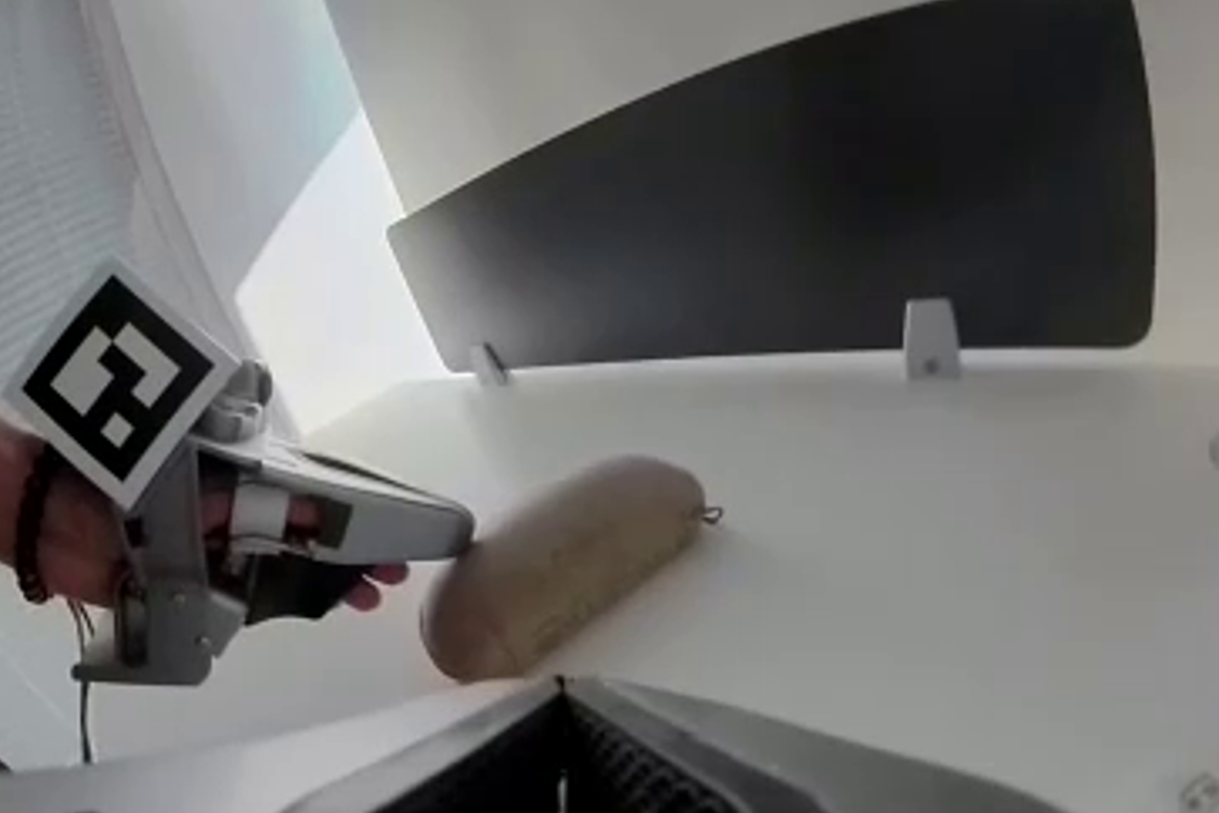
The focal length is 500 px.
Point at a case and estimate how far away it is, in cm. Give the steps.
Pixel: (565, 555)
Edge pixels: (438, 668), (674, 463)
Size in the image = √((674 - 438)² + (668 - 463)²) = 313 px
Real size ≈ 15.9 cm
Distance from the camera = focal length × real size / size in the image = 500 × 15.9 / 313 = 25.4 cm
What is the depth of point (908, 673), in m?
0.165
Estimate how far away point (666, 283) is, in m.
0.448
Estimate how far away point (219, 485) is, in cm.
16.7
